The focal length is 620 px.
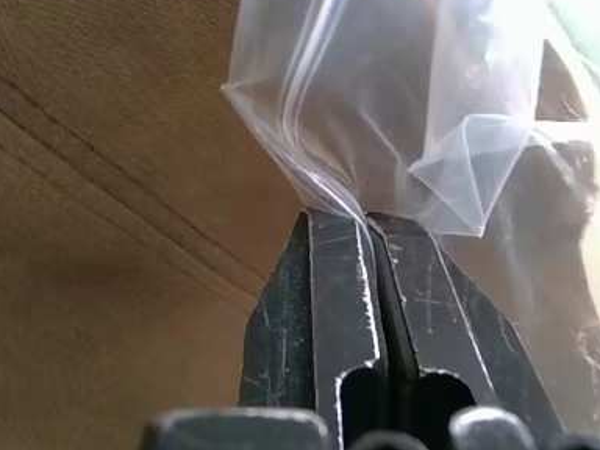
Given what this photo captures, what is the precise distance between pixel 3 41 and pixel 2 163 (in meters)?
0.020

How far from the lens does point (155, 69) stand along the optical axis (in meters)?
0.112

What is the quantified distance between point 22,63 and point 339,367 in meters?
0.073

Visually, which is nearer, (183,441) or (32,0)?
(183,441)

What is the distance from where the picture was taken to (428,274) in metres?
0.075

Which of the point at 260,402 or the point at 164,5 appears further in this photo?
the point at 164,5

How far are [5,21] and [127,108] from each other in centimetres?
2.4

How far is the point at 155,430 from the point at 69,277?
0.073 meters

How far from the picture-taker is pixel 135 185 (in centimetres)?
11.6

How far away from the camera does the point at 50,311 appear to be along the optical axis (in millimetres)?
115

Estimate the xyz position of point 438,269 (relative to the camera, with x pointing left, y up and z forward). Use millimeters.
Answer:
(-17, -5, 76)

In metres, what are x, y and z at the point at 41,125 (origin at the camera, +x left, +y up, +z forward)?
(0.043, 0.017, 0.104)

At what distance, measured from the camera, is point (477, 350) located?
6.6 centimetres

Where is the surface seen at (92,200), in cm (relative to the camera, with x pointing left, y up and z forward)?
(3.7, 0.5, 11.2)

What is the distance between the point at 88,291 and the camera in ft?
0.385

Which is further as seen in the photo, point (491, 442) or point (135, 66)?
point (135, 66)

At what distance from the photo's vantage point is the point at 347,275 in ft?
0.239

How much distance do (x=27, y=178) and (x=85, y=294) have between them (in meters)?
0.025

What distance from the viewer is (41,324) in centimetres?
11.4

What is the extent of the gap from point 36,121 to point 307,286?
60 millimetres

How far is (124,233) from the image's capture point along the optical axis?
118 millimetres
